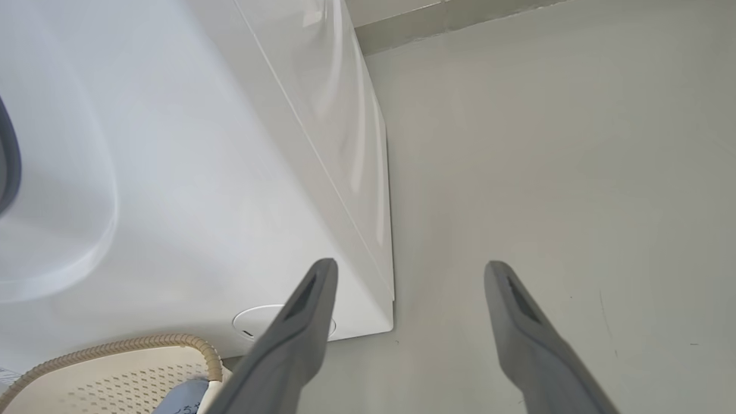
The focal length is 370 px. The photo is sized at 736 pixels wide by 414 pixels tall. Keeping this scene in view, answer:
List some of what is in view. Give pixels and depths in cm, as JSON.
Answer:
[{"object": "basket", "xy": [103, 349], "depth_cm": 38.4}]

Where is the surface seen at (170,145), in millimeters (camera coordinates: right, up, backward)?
(-107, 33, -212)

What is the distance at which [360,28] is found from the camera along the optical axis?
81.5cm

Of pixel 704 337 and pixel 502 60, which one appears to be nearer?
pixel 704 337

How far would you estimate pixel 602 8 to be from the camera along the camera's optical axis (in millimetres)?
685

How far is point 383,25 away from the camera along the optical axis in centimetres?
81.0

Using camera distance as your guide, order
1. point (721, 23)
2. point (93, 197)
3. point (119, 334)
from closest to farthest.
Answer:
point (93, 197), point (119, 334), point (721, 23)

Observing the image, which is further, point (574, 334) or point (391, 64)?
point (391, 64)

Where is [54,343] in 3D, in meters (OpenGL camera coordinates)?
(-0.340, -0.149, -0.419)

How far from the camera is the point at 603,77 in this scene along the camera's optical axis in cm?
56.4

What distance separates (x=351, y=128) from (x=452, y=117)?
0.289 meters

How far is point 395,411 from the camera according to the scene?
0.375 metres

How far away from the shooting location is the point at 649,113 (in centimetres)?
48.9

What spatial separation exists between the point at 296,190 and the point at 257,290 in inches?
5.38

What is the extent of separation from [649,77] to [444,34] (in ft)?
1.402

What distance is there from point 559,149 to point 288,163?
16.81 inches

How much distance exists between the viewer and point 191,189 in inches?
9.37

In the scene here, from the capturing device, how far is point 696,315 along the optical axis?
0.325 metres
